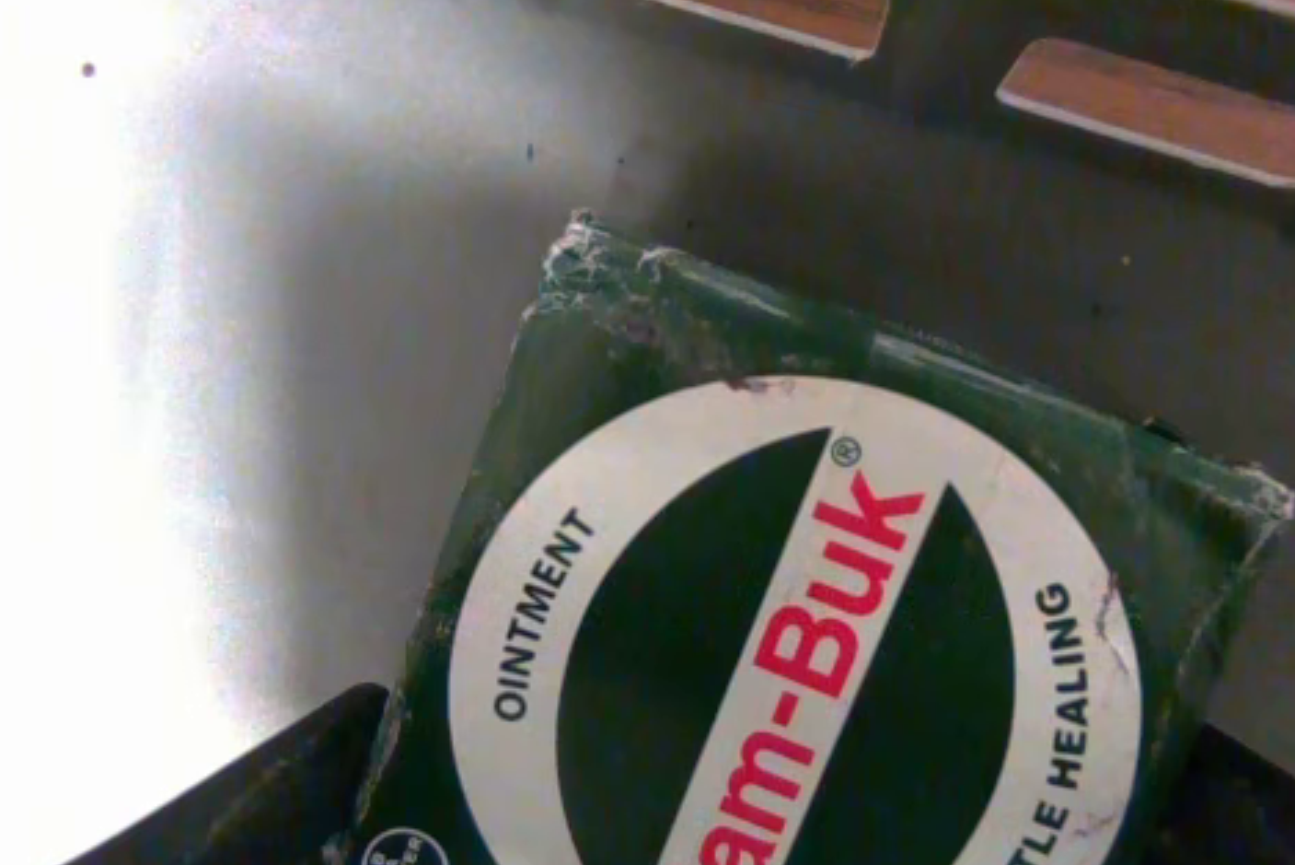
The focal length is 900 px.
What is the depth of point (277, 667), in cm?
10.6
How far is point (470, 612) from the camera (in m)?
0.076
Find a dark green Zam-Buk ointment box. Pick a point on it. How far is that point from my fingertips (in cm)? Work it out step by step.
Where the fingertips would meet: at (734, 739), depth ≈ 9.5 cm
Dark green Zam-Buk ointment box: at (813, 656), depth ≈ 7.4 cm
Forward = object depth − fingertip depth = 7.4 − 9.5 = -2.1 cm
Right of the fingertips ≈ 0.7 cm
Down from the fingertips ≈ -1.4 cm
Total distance = √(forward² + right² + down²) = √((-2.1)² + 0.7² + (-1.4)²) = 2.6 cm
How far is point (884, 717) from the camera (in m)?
0.074
